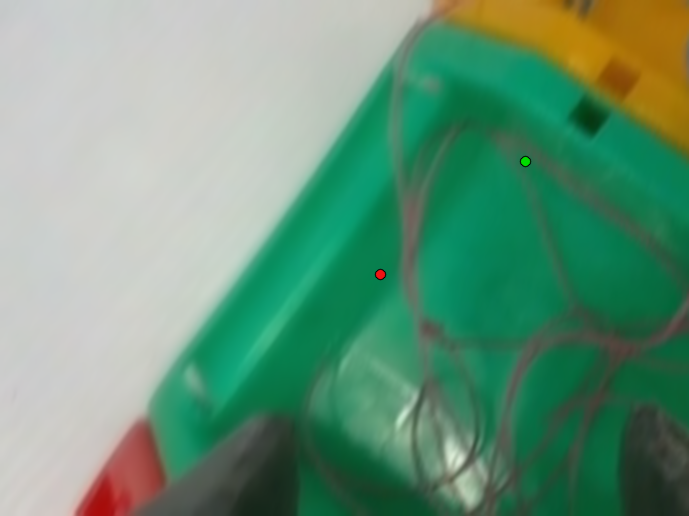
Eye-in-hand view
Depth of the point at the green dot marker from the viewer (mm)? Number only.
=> 291
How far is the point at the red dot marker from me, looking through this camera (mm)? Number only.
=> 289
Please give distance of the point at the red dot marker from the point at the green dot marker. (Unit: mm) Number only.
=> 48
